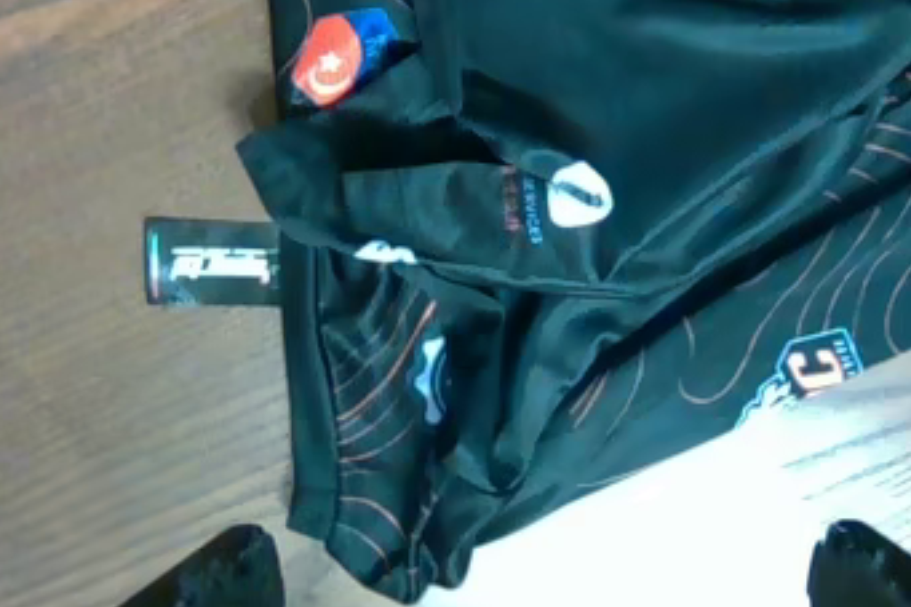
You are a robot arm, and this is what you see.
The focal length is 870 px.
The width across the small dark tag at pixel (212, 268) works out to 3 cm.
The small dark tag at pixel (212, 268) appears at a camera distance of 31 cm.
